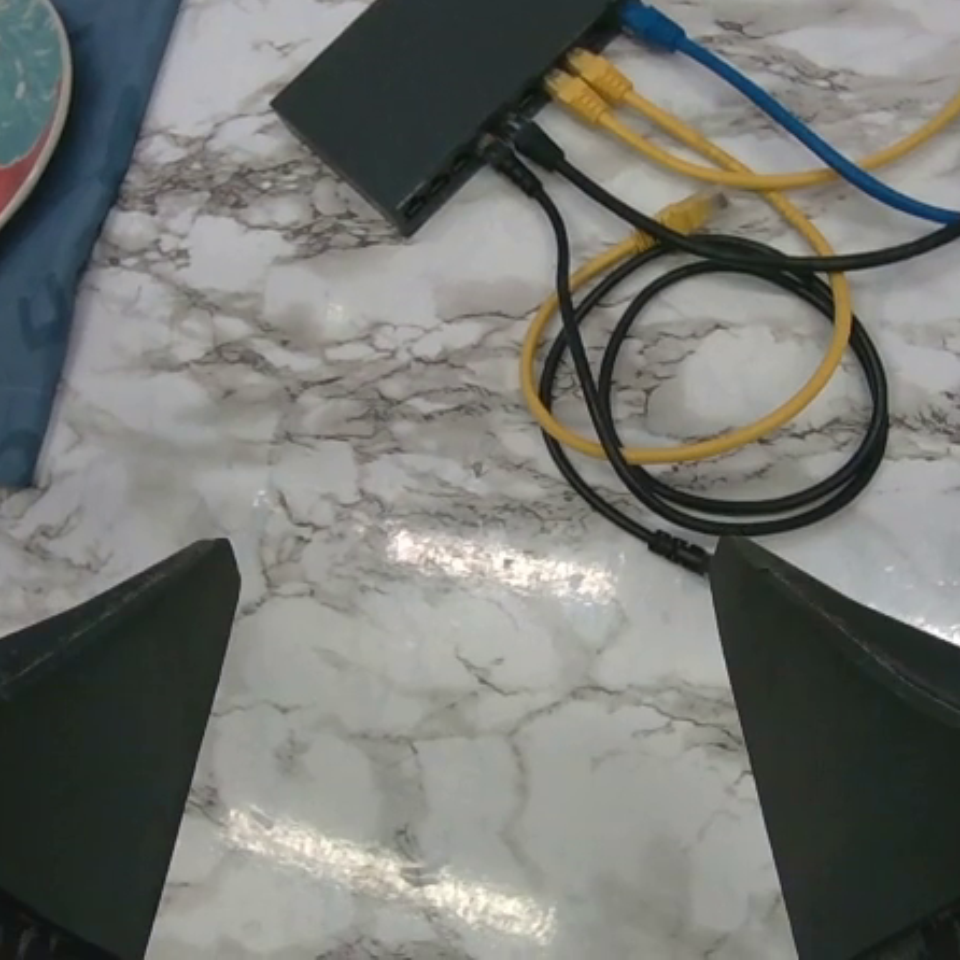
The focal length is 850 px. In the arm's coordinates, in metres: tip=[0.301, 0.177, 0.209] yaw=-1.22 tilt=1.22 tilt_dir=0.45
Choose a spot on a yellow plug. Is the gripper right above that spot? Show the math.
Yellow plug: pixel (595, 67)
Going straight down, the gripper lands at: (617, 657)
Gap right in the image ≈ 0.008 m (measured in the arm's xy plane; from this camera angle, the point appears left of the landing spot)
Gap up in the image ≈ 0.258 m
Image right, in the arm's axes = (cos(yaw), sin(yaw)) = (cos(-1.22), sin(-1.22)) = (0.344, -0.939)
Image up, in the arm's axes = (-sin(yaw), cos(yaw)) = (0.939, 0.344)
Move = gap right * image right + gap up * image up = 0.008 * (0.344, -0.939) + 0.258 * (0.939, 0.344) = (0.245, 0.081) m
New position = tip + move = (0.301, 0.177) + (0.245, 0.081) = (0.546, 0.258) m
Distance to move = sqrt(0.245^2 + 0.081^2) = 0.258 m
Lined up (within 0.02 m)? 0.258 >= 0.02, so no
